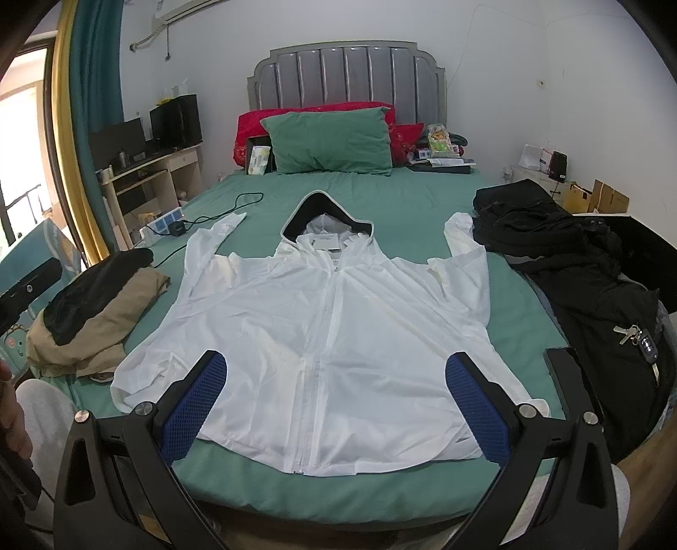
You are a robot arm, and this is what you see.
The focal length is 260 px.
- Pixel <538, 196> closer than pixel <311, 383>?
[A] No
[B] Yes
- A
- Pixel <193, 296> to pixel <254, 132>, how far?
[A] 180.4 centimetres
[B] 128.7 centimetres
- B
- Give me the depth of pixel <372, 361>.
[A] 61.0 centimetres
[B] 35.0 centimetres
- B
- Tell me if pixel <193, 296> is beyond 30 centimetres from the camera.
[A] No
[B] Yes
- B
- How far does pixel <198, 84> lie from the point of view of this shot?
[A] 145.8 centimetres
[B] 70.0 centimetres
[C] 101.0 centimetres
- A
